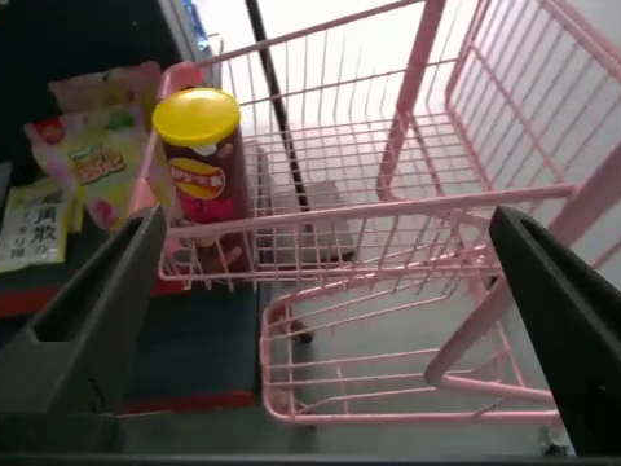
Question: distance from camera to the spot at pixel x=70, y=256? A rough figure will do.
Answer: around 65 cm

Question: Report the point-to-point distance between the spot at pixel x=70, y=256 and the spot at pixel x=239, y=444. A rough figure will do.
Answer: around 57 cm

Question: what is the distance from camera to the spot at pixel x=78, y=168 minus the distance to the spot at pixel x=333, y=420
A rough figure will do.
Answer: around -24 cm

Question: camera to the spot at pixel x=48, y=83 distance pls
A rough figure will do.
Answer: around 68 cm

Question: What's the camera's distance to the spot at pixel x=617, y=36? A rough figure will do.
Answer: around 191 cm

